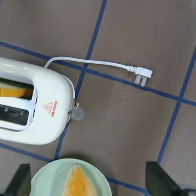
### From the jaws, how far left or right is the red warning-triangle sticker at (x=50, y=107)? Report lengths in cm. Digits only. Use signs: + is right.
-4.7

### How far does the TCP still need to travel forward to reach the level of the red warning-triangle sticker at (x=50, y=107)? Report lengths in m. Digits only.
0.137

